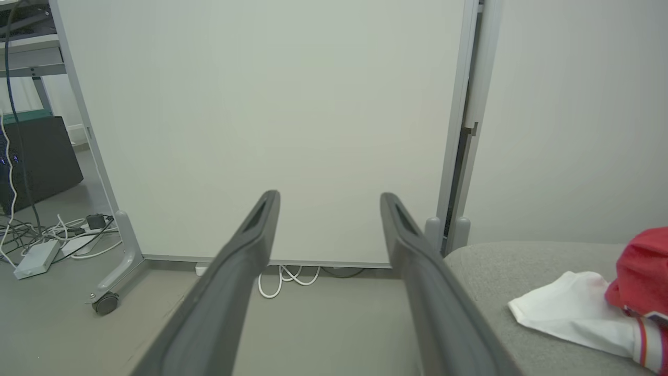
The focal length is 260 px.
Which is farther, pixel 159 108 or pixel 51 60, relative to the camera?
pixel 51 60

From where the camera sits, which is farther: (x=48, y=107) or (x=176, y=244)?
(x=48, y=107)

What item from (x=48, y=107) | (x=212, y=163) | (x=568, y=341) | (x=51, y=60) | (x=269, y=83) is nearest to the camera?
(x=568, y=341)

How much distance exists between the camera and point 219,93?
62.6 centimetres

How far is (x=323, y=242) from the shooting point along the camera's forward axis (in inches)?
30.38

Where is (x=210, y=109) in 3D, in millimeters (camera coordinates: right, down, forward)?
(-309, -194, 642)

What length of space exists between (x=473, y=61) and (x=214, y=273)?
68.0 centimetres

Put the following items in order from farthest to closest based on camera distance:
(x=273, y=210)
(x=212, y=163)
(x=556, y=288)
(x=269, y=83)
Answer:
(x=212, y=163) → (x=269, y=83) → (x=556, y=288) → (x=273, y=210)

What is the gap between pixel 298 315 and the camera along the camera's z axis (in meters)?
0.711

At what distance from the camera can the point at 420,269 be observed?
73 millimetres

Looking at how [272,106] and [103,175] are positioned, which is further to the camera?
[103,175]

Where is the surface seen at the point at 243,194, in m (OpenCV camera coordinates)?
(-0.253, 0.022, 0.729)

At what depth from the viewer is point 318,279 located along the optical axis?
0.834 m

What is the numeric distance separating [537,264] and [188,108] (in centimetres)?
78.8

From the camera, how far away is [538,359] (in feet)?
0.780

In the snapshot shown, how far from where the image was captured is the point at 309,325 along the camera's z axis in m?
0.682

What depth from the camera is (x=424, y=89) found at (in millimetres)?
588

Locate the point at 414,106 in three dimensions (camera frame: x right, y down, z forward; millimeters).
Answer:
(194, -188, 604)

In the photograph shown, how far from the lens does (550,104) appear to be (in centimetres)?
57.5

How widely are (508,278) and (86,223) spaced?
5.175 feet

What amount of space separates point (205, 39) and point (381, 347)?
844mm

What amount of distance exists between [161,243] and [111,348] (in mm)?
308

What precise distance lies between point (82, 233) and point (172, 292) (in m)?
0.665
